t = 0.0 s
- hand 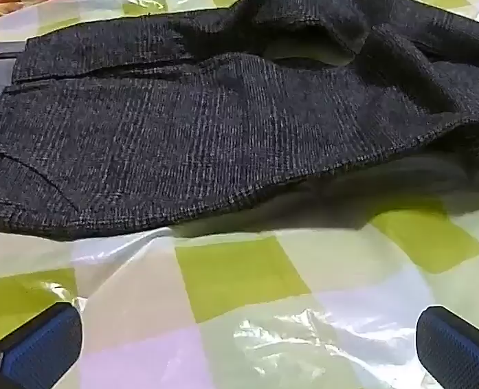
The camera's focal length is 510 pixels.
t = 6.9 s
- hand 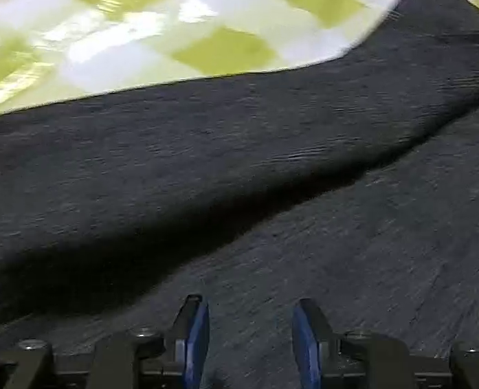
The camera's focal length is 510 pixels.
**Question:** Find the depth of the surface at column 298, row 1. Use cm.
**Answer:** 38.1

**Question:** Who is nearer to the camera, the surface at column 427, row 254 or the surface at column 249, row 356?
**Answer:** surface at column 249, row 356

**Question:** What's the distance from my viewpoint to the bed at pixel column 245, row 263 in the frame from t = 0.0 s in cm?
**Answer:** 25.8

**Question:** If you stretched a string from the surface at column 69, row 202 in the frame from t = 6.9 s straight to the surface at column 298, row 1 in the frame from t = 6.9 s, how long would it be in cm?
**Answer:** 26.1

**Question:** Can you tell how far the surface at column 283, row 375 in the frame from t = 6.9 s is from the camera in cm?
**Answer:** 18.5

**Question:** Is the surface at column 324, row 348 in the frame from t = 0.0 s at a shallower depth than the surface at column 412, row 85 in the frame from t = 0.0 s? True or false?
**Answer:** True.

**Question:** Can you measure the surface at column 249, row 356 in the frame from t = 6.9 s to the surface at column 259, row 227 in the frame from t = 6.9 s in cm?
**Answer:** 6.3

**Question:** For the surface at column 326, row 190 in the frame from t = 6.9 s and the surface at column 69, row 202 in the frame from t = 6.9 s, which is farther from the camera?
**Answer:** surface at column 326, row 190 in the frame from t = 6.9 s

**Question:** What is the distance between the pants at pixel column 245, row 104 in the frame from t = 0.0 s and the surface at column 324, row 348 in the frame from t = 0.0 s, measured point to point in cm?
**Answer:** 20.9

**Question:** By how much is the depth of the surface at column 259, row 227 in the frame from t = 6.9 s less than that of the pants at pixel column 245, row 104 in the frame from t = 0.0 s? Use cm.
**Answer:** 13.6

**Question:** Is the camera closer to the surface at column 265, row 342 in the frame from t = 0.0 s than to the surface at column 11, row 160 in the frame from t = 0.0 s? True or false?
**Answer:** True.

